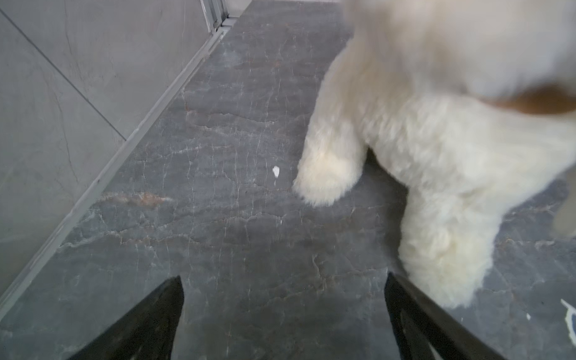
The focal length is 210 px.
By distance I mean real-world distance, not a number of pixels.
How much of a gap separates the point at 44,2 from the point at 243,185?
0.238m

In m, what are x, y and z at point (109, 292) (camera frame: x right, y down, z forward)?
(-0.123, 0.073, 0.146)

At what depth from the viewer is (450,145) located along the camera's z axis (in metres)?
0.085

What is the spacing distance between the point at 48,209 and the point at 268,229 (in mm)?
242

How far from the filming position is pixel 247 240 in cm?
15.8

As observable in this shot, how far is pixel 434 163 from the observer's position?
93 millimetres

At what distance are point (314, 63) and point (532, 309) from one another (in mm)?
269

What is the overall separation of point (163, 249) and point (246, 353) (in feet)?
0.291

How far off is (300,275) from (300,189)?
5.9 cm

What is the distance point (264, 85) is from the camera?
0.244 m

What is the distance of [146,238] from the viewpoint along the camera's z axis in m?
0.163

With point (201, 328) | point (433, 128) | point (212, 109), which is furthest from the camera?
point (212, 109)

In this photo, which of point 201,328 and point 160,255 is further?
point 160,255

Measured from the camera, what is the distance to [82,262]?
0.514 ft

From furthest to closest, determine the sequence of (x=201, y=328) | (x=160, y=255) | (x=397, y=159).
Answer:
(x=160, y=255), (x=201, y=328), (x=397, y=159)

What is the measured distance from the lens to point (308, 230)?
6.29 inches

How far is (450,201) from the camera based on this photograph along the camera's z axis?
101mm

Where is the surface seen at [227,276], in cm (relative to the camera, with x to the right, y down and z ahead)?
(-4.2, 6.2, 14.7)

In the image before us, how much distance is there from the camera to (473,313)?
0.131m

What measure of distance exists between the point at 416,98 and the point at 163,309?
126 millimetres

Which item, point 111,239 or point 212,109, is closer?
point 111,239

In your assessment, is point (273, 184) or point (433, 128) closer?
point (433, 128)

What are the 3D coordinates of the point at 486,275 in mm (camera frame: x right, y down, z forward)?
(128, 57, 141)
